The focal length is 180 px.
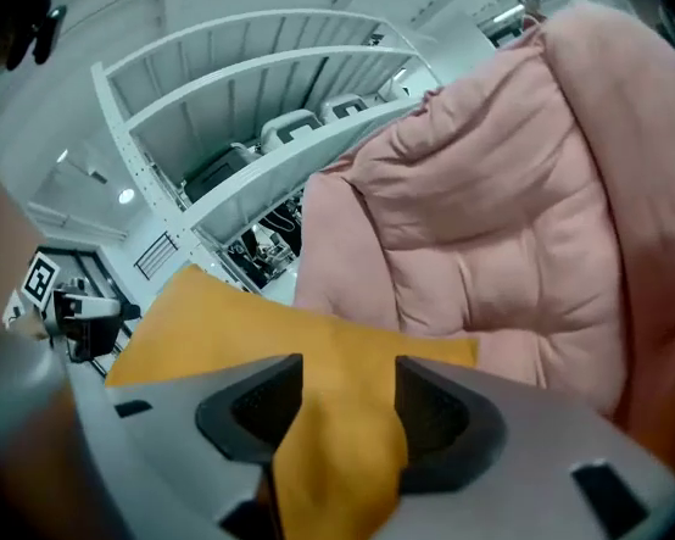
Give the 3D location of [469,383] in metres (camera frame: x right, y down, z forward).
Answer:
(0.061, 0.053, 0.065)

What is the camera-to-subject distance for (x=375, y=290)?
0.326 m

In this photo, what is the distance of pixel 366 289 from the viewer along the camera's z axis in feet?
1.068

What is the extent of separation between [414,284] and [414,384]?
22.3 cm

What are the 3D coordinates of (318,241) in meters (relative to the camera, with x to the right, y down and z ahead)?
(-0.037, -0.054, 0.353)

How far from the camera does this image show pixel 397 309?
32.6 cm

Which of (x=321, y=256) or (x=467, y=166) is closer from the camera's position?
(x=467, y=166)

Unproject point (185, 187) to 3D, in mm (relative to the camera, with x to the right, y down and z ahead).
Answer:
(-564, -305, 541)

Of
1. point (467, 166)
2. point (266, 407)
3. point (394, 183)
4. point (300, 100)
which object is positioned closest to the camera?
point (266, 407)

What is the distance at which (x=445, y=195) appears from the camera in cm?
22.0

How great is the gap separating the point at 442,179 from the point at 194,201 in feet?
2.513

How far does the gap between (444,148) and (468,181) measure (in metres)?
0.056

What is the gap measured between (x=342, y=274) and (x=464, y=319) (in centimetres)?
21.8

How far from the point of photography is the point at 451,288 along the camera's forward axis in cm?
25.5

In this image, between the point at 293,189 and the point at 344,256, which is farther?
the point at 293,189

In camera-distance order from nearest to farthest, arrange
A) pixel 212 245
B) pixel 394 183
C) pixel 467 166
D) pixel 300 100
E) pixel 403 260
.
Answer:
pixel 467 166
pixel 394 183
pixel 403 260
pixel 212 245
pixel 300 100

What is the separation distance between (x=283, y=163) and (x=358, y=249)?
1.370ft

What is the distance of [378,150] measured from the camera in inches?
10.77

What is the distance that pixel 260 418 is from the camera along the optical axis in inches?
2.71

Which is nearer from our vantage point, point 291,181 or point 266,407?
point 266,407

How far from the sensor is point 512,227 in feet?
0.583

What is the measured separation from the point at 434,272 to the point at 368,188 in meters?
0.183

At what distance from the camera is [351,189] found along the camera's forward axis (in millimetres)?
352
